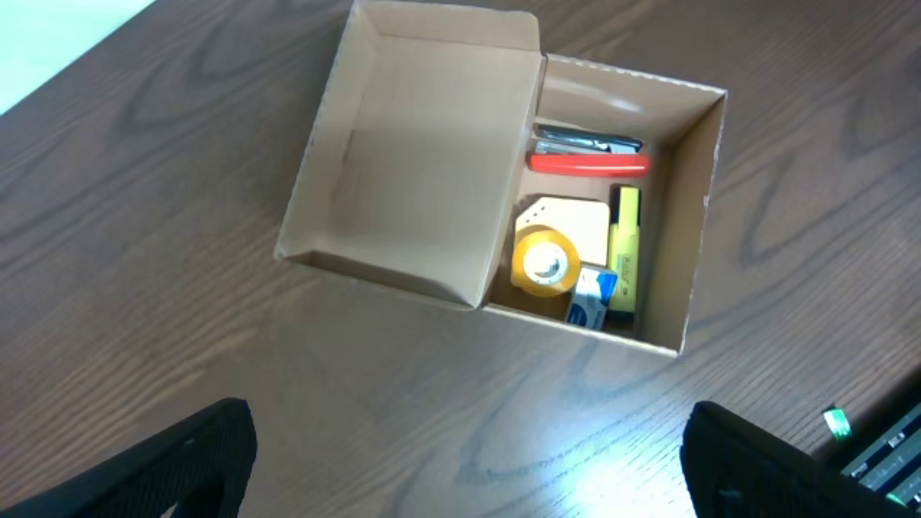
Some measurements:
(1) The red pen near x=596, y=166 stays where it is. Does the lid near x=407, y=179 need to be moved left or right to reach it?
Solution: right
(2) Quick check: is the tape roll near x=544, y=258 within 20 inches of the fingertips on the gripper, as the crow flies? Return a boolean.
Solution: true
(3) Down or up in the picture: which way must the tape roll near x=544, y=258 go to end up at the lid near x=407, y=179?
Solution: up
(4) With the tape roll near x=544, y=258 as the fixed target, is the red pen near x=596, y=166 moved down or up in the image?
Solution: down
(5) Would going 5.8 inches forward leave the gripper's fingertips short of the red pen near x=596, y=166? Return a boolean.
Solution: true
